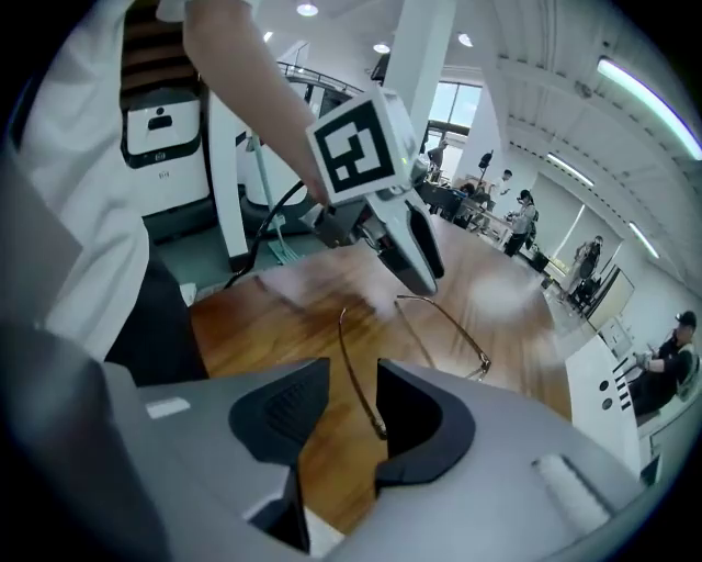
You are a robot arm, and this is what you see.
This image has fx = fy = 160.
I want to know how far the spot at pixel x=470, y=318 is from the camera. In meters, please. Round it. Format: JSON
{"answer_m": 0.25}
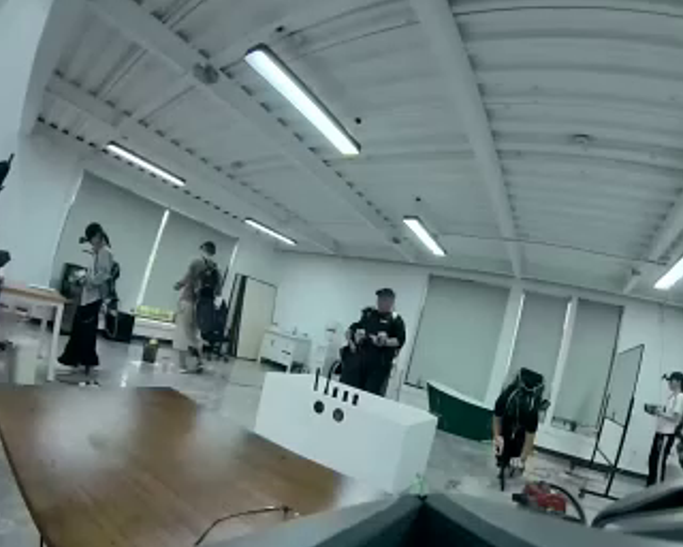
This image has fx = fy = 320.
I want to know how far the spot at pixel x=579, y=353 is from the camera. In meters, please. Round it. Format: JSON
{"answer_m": 3.60}
